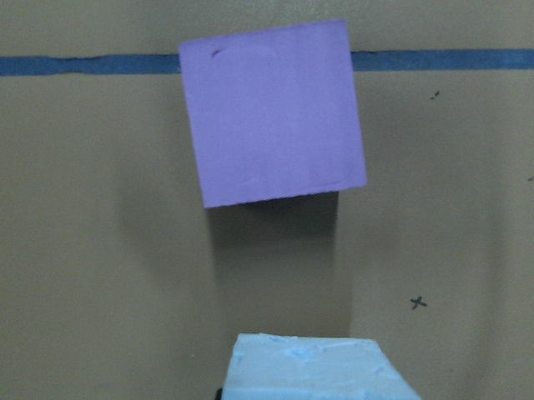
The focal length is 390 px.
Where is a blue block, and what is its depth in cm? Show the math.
Location: (313, 367)
Opposite edges: (229, 366), (394, 366)
Apparent size = 394 - 229 = 165 px
True size ≈ 5.9 cm
Distance = focal length × true size / apparent size = 390 × 5.9 / 165 = 13.9 cm
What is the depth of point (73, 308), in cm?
20.5
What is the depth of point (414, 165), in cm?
19.6
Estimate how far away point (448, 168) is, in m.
0.196
